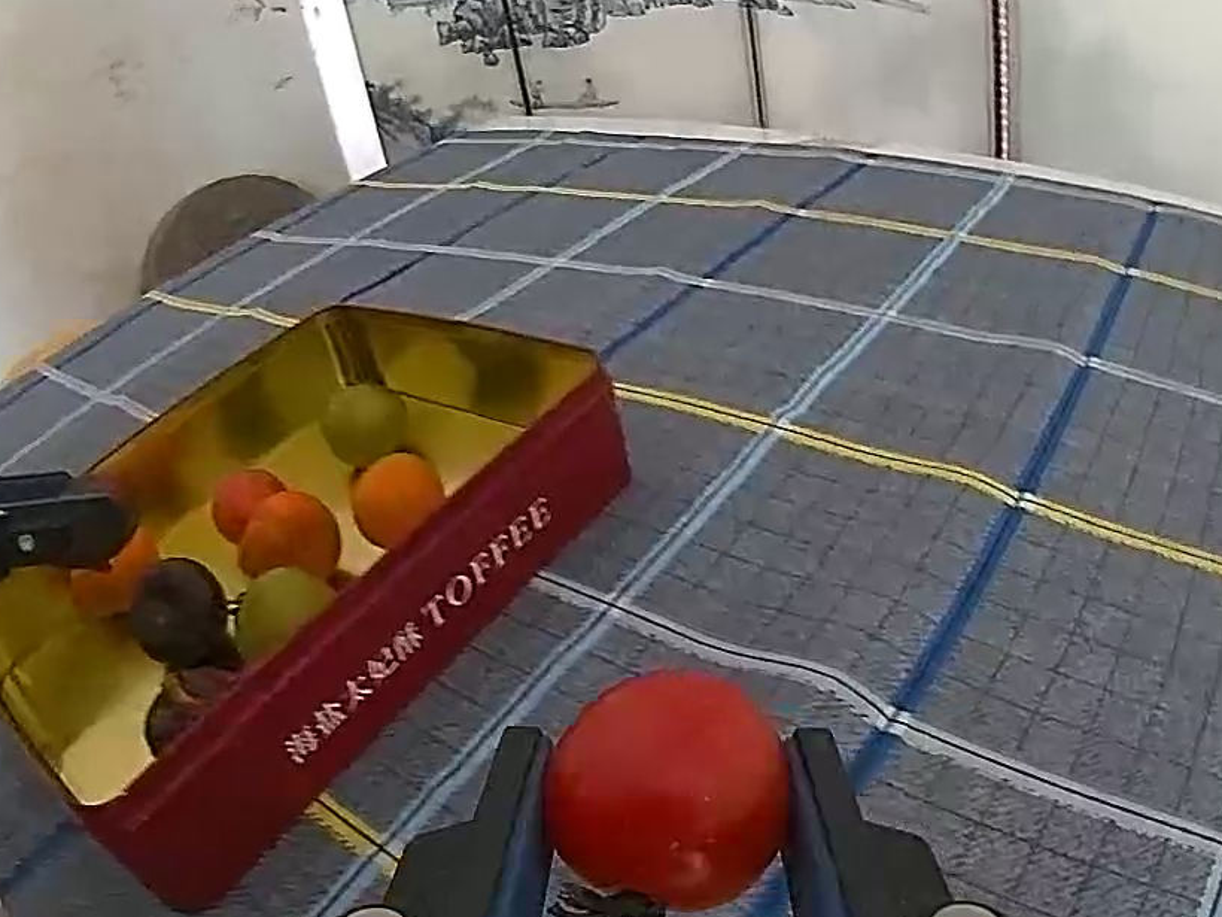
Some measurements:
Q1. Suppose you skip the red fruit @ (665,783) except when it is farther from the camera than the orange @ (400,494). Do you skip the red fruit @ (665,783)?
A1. yes

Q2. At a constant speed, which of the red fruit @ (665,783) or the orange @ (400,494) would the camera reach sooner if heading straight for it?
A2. the red fruit

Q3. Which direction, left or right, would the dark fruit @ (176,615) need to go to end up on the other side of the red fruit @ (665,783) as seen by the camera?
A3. right

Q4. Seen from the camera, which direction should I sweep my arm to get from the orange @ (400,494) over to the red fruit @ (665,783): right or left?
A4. right

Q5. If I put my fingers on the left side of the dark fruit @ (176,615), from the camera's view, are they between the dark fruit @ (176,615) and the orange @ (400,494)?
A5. no

